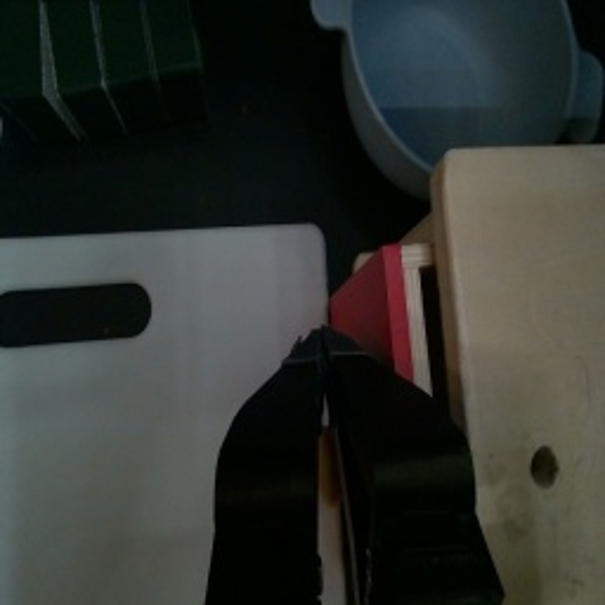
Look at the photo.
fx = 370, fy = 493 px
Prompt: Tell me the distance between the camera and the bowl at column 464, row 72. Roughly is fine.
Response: approx. 23 centimetres

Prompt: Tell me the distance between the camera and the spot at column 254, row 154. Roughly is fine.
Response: approx. 21 centimetres

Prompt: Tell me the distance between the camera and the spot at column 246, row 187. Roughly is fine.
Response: approx. 21 centimetres

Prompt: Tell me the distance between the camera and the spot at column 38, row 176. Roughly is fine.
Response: approx. 19 centimetres

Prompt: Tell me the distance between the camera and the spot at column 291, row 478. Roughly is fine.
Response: approx. 7 centimetres

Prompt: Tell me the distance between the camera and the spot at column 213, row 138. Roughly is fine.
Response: approx. 21 centimetres

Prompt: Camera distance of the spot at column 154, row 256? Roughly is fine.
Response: approx. 19 centimetres

